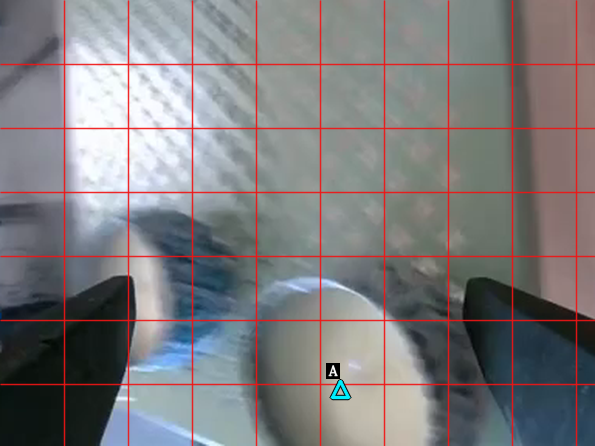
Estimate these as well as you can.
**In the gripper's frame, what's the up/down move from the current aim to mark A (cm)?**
Shift 2.5 centimetres down to line up.

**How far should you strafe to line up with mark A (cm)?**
My estimate is 0.8 centimetres to the right.

